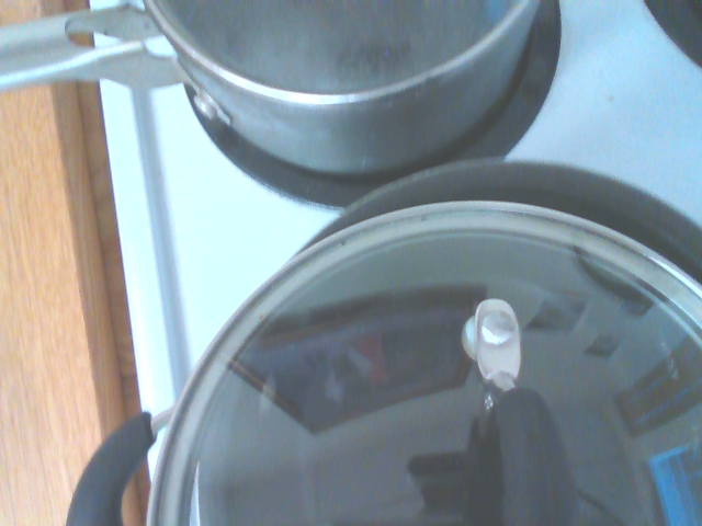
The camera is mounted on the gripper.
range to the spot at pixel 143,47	28.0 cm
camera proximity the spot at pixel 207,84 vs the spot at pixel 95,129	the spot at pixel 207,84
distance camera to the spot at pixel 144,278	32.8 cm
